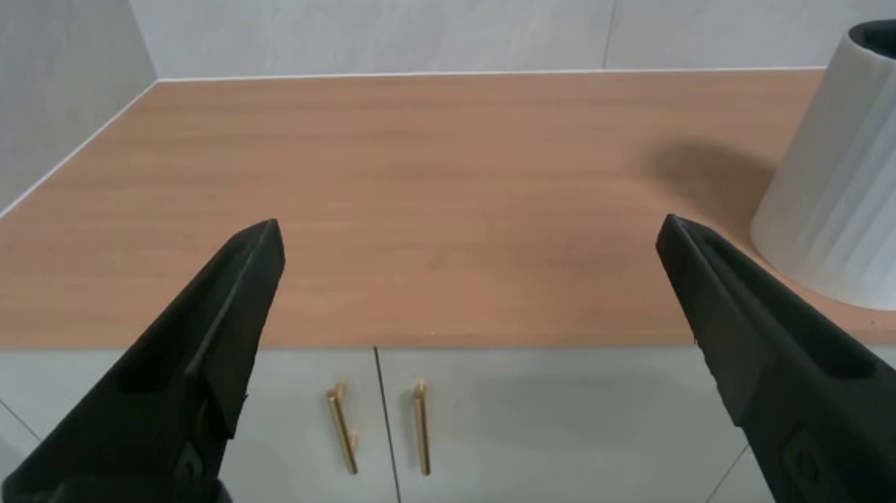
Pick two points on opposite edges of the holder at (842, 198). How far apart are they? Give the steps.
Actual size ~ 22.4 cm
Edge pixels: (842, 39), (842, 301)
Size in the image = 301 - 39 = 262 px
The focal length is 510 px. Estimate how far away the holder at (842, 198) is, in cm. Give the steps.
Distance from the camera = focal length * actual size / size in the image = 510 * 22.4 / 262 = 43.6 cm
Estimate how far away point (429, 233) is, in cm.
53.4
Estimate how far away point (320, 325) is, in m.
0.435
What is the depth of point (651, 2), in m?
0.835
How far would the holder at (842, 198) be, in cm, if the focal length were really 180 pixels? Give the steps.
Distance from the camera = focal length * actual size / size in the image = 180 * 22.4 / 262 = 15.4 cm
